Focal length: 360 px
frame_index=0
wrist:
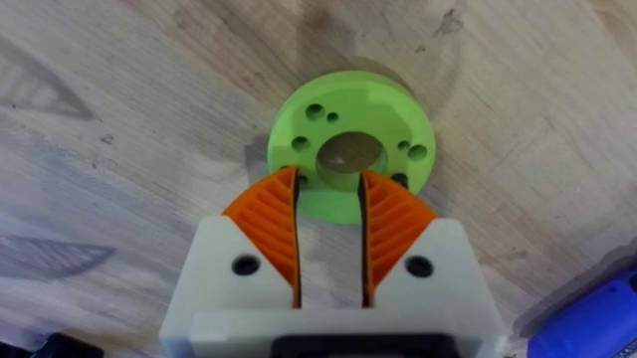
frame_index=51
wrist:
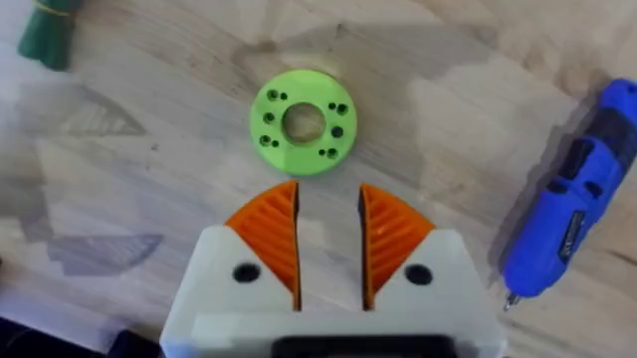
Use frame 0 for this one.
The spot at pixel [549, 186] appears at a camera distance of 230 mm.
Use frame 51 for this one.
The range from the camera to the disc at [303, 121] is 314 mm.
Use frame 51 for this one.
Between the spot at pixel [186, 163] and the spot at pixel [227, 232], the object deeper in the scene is the spot at pixel [186, 163].
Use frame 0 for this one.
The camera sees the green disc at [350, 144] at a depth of 206 mm.
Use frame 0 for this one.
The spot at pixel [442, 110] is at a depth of 199 mm.
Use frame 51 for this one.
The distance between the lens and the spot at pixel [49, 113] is 312 mm.
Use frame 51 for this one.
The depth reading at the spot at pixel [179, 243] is 358 mm.
